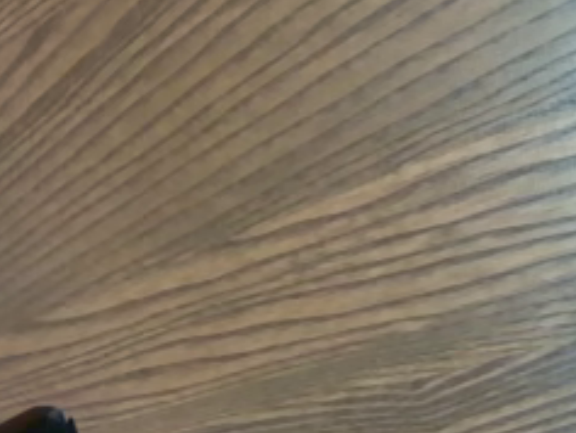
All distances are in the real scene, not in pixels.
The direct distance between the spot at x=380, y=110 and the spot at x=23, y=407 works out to 26.3 centimetres.
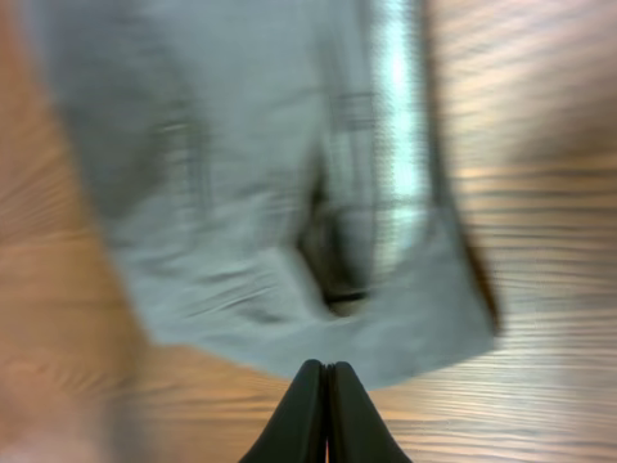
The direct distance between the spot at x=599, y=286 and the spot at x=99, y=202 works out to 36.6 centimetres.
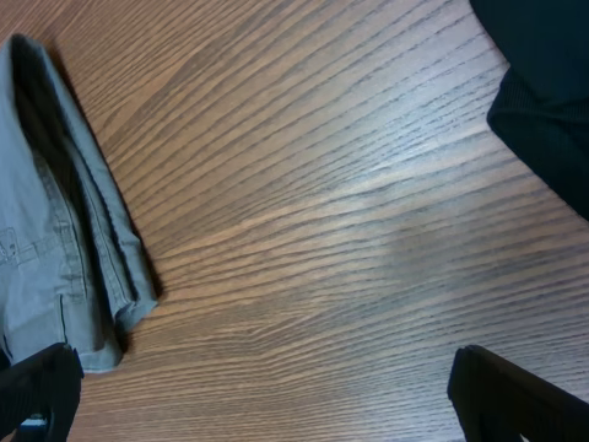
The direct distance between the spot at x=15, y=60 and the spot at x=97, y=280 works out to 19.3 centimetres.
